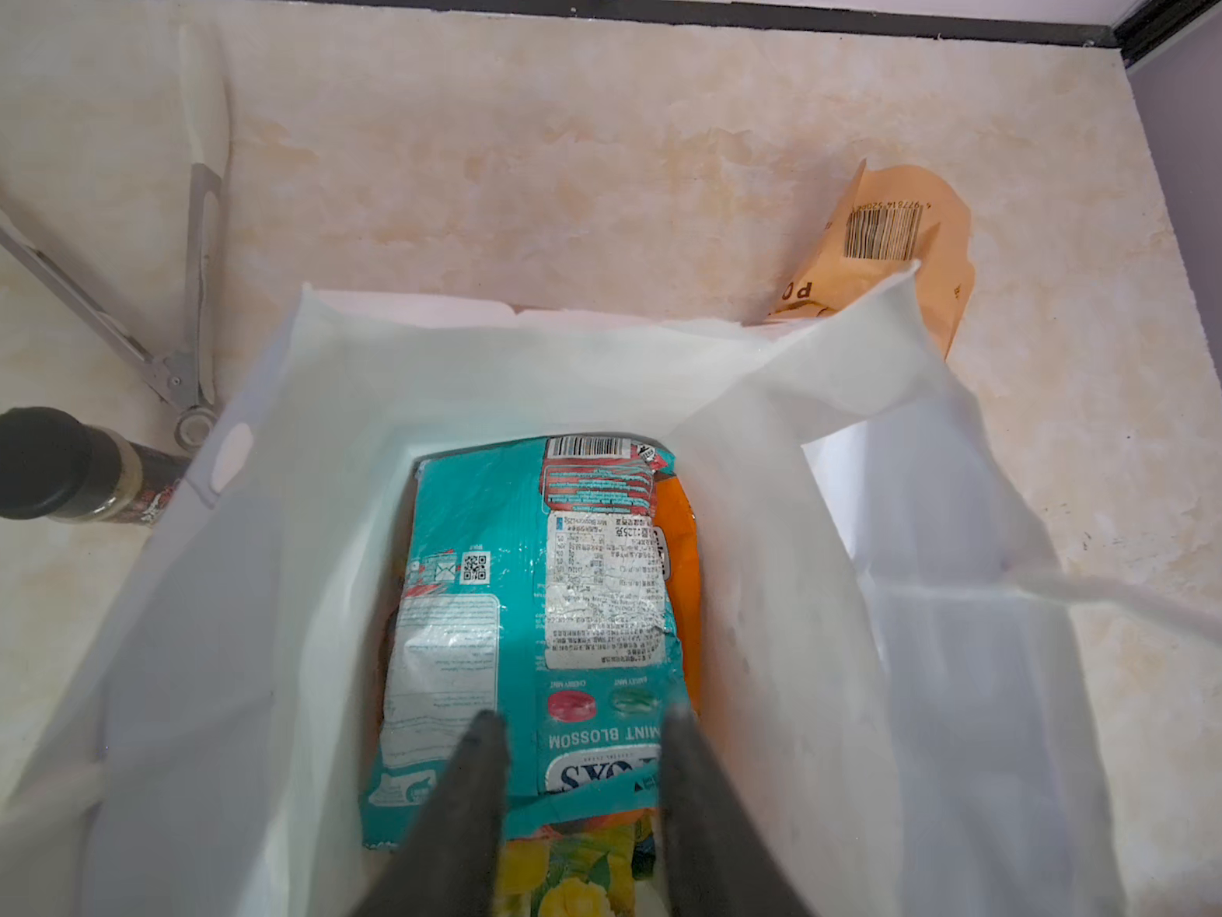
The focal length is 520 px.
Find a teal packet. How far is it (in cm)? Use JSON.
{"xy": [534, 633], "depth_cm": 20.2}
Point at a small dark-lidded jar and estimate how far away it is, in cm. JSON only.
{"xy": [42, 464], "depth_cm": 20.0}
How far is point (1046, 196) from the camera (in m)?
0.457
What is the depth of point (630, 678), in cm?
20.0
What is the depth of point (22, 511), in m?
0.197
